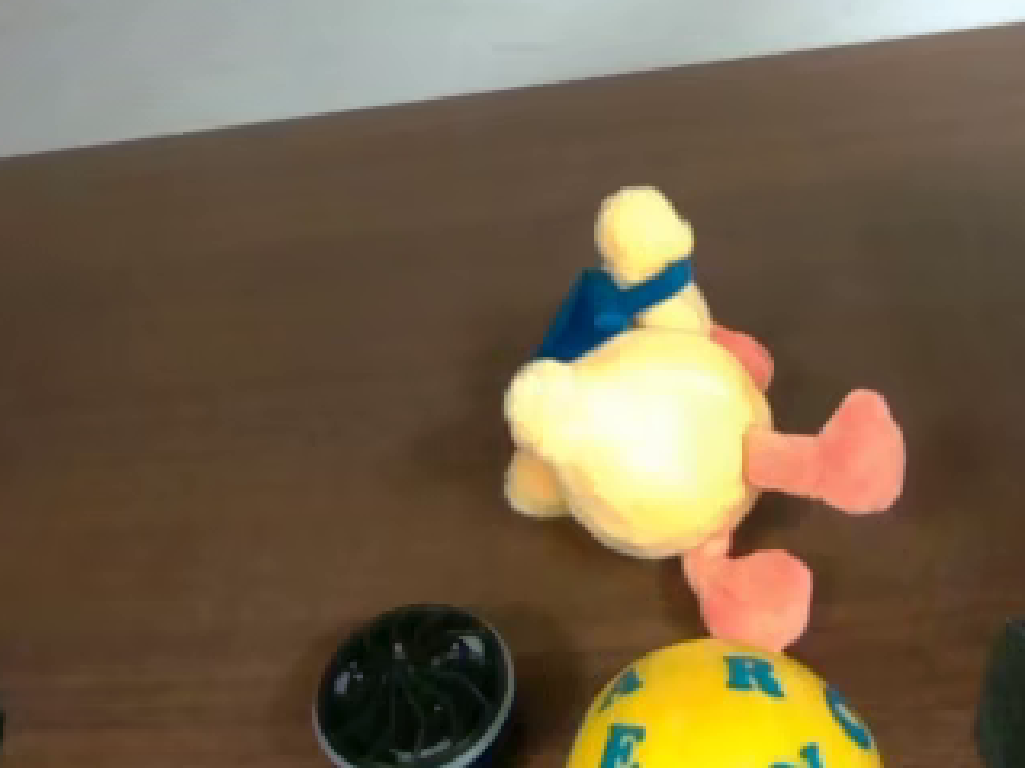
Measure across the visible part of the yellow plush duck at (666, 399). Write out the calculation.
True size ~ 9.9 cm
Edge pixels: (557, 331), (840, 509)
Size in pixels = sqrt((840 - 557)**2 + (509 - 331)**2) = 334 px
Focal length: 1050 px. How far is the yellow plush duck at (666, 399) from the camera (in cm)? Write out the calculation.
Depth = focal length * true size / size in pixels = 1050 * 9.9 / 334 = 31.1 cm
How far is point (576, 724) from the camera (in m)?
0.274
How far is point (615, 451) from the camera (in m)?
0.285
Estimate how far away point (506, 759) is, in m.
0.268
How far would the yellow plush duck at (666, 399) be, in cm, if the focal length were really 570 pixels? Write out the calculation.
Depth = focal length * true size / size in pixels = 570 * 9.9 / 334 = 16.9 cm
